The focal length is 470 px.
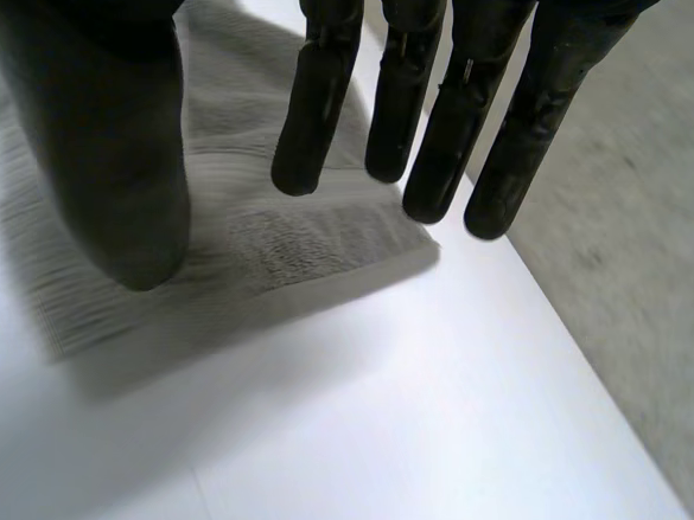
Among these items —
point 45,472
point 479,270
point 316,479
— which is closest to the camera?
point 45,472

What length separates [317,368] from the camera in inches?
13.57

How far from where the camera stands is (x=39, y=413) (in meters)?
0.24

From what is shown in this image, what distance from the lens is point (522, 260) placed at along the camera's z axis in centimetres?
62.4

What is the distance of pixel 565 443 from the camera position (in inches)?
18.18

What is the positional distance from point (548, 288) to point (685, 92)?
0.875ft

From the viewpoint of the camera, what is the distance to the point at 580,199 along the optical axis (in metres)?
0.59

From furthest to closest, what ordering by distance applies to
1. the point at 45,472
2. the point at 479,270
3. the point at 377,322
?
1. the point at 479,270
2. the point at 377,322
3. the point at 45,472

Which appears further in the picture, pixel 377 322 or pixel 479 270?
pixel 479 270

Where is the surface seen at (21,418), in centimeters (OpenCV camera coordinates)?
(-17.1, 8.4, 24.0)

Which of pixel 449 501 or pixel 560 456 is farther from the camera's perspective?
pixel 560 456

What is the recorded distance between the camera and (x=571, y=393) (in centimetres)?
51.5

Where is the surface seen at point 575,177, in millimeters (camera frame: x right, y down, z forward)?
(287, -104, 590)

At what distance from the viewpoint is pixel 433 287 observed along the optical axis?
0.46 m

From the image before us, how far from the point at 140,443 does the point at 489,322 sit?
347 mm

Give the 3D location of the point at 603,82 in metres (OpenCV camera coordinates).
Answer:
(0.310, -0.216, 0.566)

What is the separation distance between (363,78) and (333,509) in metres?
0.51

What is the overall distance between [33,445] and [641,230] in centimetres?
61.1

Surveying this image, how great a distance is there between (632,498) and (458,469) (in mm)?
246

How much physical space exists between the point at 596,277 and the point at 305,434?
1.442 ft

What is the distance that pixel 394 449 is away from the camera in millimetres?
349

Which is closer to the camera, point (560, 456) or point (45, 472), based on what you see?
point (45, 472)

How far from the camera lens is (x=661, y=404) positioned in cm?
54.8
